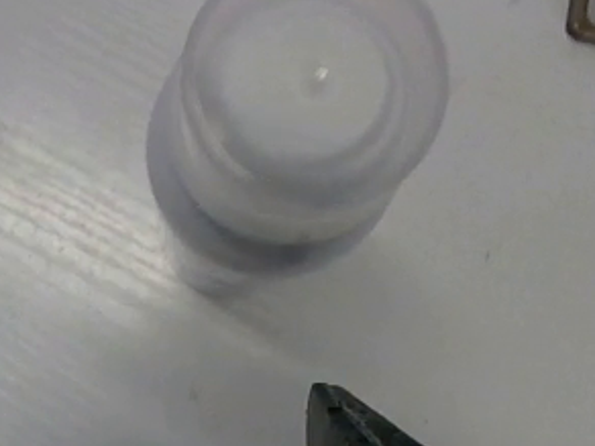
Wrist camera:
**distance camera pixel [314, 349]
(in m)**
0.252 meters

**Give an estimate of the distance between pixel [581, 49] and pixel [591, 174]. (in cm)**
4.0 centimeters

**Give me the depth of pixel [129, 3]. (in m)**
0.257 meters

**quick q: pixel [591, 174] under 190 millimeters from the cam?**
no

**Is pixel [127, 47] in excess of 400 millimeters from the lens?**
no

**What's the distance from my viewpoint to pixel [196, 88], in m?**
0.099 meters

